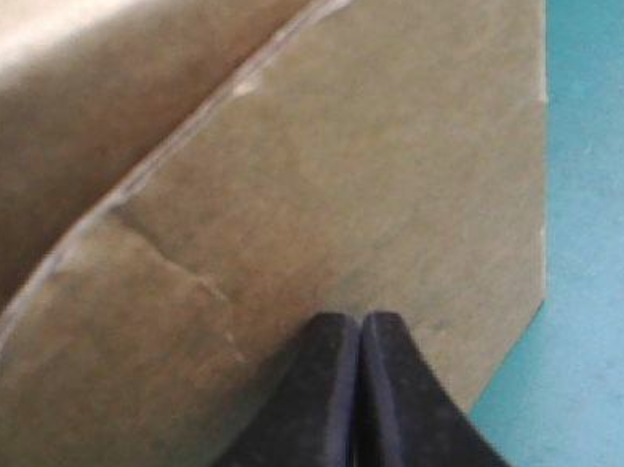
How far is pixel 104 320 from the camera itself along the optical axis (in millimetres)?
88

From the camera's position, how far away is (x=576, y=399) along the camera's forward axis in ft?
0.75

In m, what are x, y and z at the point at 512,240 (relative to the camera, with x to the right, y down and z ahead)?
(0.045, 0.002, 0.176)

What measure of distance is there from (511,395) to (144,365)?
158mm

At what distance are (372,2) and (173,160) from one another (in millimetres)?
29

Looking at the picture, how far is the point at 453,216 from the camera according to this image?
14.1cm

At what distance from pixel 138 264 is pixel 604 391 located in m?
0.18

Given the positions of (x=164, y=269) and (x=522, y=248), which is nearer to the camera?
(x=164, y=269)

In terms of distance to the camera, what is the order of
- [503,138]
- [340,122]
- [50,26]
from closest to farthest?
[50,26]
[340,122]
[503,138]

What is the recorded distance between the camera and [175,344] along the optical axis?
99 mm

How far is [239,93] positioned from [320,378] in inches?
1.44

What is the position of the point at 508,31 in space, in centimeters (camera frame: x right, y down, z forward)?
(3.0, -3.0, 11.6)

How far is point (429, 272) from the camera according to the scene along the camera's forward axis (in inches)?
5.81

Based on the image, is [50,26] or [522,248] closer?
[50,26]

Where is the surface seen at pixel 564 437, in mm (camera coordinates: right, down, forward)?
(70, 57, 225)

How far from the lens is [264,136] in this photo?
89mm

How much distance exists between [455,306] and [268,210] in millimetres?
82

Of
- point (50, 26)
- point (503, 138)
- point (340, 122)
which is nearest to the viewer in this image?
point (50, 26)

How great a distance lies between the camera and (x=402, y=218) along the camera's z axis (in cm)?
12.6

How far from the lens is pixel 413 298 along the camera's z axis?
0.487 ft

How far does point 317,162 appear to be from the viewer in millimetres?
100

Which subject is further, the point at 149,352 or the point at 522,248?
the point at 522,248

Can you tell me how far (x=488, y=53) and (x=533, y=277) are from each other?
0.10m
